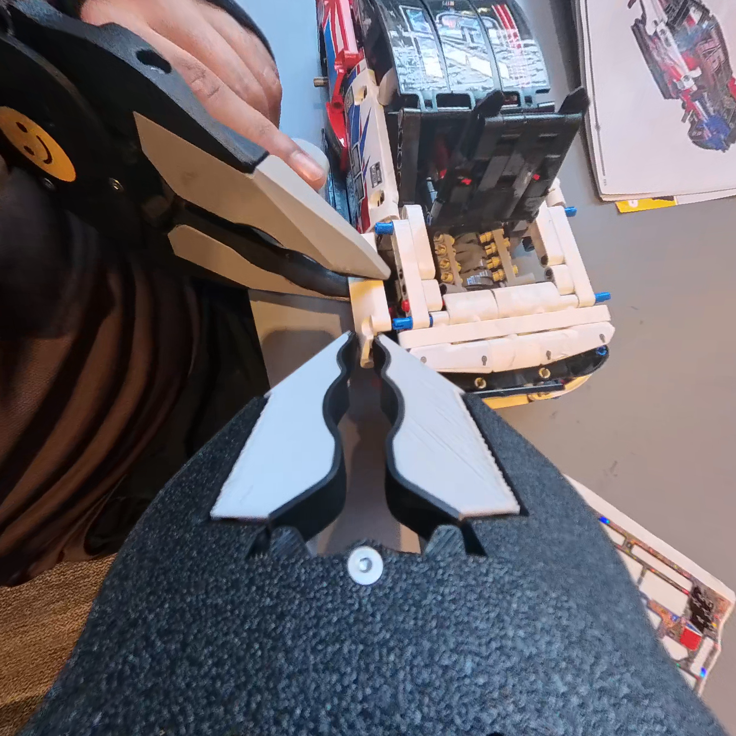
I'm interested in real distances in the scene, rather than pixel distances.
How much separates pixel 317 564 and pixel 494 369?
0.114 meters

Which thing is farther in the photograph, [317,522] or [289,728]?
[317,522]

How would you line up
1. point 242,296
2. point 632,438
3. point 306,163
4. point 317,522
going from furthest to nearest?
point 242,296 > point 632,438 > point 306,163 > point 317,522

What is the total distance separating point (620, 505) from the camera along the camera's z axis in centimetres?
20.6

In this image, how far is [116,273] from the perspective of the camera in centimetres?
20.2

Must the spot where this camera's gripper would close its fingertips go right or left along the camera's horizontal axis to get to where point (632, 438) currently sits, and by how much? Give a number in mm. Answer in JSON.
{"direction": "right", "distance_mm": 184}

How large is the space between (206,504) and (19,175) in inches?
8.50

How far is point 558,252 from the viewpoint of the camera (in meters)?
0.152

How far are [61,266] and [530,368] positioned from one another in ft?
0.840

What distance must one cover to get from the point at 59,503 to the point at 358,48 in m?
0.328

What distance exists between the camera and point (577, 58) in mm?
249

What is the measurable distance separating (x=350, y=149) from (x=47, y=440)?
23.8cm

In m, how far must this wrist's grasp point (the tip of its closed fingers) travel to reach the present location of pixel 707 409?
0.259

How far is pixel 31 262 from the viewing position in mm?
161

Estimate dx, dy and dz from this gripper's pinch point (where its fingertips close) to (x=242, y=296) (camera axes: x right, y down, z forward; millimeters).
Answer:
(-129, -59, 164)

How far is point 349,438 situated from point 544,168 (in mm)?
167

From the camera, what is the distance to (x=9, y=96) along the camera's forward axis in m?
0.105

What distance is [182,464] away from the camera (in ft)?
0.794

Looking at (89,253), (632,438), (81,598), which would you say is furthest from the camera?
(81,598)

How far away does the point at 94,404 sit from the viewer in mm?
189

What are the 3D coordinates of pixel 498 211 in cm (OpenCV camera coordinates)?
(6.2, -7.4, 14.6)

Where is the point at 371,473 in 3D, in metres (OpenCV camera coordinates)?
(0.002, 0.066, 0.192)

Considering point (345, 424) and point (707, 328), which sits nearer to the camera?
point (345, 424)

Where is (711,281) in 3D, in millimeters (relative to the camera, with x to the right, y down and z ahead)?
(263, -66, 237)

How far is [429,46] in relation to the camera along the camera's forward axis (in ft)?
0.462

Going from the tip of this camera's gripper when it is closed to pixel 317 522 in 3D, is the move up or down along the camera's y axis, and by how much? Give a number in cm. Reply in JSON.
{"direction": "down", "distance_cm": 5.0}
